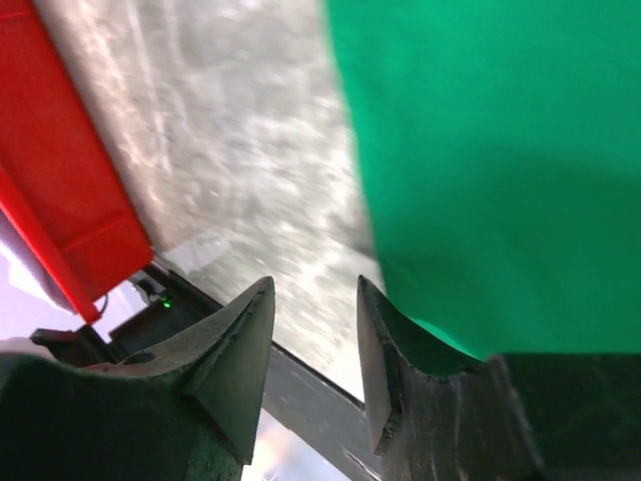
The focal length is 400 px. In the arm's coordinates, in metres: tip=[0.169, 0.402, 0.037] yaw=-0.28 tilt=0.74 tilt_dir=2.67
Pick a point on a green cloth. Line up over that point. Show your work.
Green cloth: at (495, 109)
Spot straight below the gripper: (351, 257)
Gap right in the picture ≈ 0.040 m
Gap up in the picture ≈ 0.075 m
Picture right, in the arm's axes = (cos(yaw), sin(yaw)) = (cos(-0.28), sin(-0.28)) = (0.961, -0.276)
Picture up, in the arm's axes = (-sin(yaw), cos(yaw)) = (0.276, 0.961)
Move = gap right × picture right + gap up × picture up = 0.040 × (0.961, -0.276) + 0.075 × (0.276, 0.961) = (0.059, 0.061) m
Target = tip + move = (0.169, 0.402) + (0.059, 0.061) = (0.228, 0.463) m
Distance to move = √(0.059² + 0.061²) = 0.085 m
Already lined up (within 0.02 m)? 0.085 ≥ 0.02, so no
